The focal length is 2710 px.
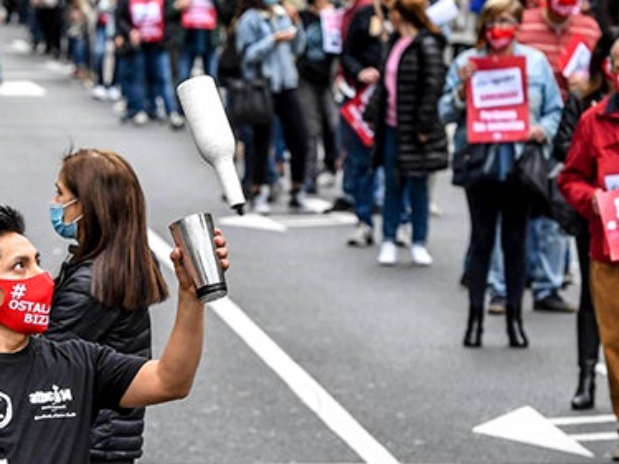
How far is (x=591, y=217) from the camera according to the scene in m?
11.9

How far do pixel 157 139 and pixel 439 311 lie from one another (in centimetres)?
1085

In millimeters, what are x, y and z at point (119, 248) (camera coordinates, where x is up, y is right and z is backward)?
(-43, -500, -7131)

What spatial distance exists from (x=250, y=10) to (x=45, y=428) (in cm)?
1469

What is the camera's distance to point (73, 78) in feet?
120

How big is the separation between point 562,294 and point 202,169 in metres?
7.63

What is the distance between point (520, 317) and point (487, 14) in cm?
172

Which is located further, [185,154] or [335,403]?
[185,154]

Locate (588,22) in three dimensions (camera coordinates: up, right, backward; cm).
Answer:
(136, 181, -1785)

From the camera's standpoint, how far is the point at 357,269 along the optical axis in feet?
60.2

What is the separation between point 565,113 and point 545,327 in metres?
2.42

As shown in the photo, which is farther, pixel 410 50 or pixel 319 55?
pixel 319 55

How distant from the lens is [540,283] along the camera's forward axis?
1675 cm

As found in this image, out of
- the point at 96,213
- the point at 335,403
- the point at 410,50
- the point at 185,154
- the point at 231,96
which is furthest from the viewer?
the point at 185,154

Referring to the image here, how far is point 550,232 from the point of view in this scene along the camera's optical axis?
16567 mm

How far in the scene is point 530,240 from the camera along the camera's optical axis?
16716mm

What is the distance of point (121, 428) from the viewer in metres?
7.44

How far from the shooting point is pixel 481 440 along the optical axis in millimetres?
12743

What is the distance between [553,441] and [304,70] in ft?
29.6

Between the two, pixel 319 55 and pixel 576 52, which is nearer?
pixel 576 52

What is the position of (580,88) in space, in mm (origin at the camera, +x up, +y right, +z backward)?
(703, 1324, -13422)

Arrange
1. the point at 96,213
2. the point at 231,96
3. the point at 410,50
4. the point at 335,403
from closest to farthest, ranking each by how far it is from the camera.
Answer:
the point at 96,213 → the point at 335,403 → the point at 410,50 → the point at 231,96

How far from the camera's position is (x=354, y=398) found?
13.7m
